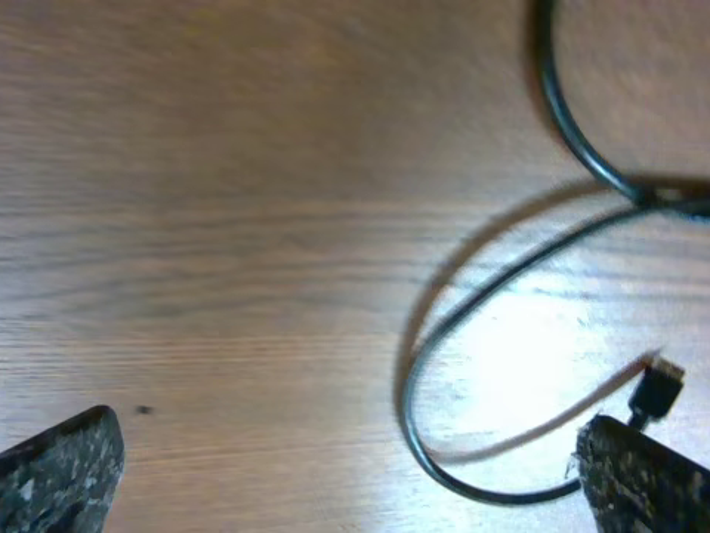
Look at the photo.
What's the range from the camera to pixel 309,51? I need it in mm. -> Approximately 137 millimeters.
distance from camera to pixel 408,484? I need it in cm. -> The depth is 21.9 centimeters.
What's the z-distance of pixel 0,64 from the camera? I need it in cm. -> Somewhere near 12.3 centimeters.
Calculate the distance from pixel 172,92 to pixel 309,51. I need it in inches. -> About 1.6 inches apart.
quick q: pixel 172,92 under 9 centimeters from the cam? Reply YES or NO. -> NO
